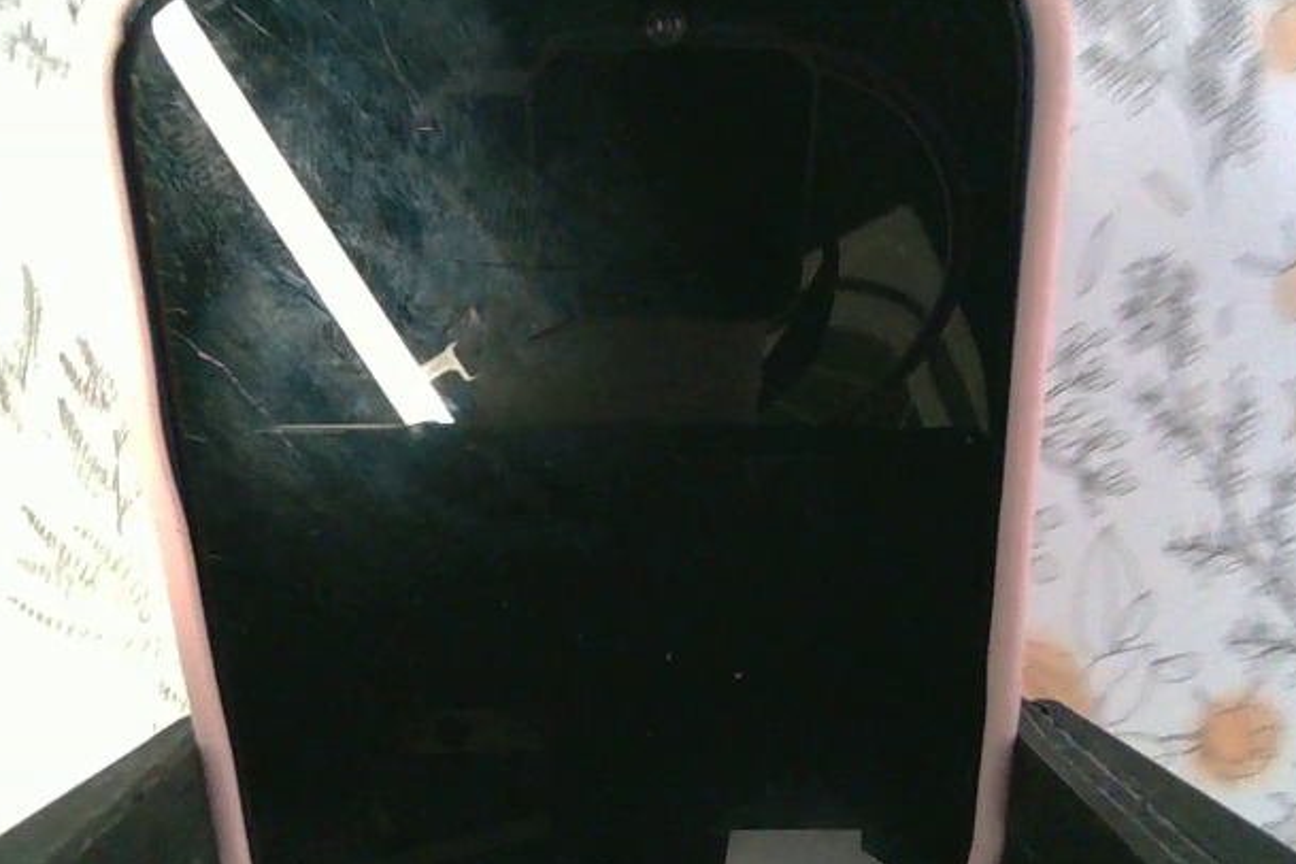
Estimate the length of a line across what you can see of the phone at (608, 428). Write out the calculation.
Real size ≈ 7.0 cm
Opposite edges: (160, 428), (1035, 428)
Apparent size = 1035 − 160 = 875 px
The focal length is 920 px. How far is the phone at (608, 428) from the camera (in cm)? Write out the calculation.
Distance from the camera = focal length × real size / apparent size = 920 × 7.0 / 875 = 7.4 cm
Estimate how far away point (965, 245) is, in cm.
6.9
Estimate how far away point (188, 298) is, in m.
0.070
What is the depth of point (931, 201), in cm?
6.8
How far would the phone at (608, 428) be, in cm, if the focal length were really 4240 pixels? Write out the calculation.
Distance from the camera = focal length × real size / apparent size = 4240 × 7.0 / 875 = 33.9 cm
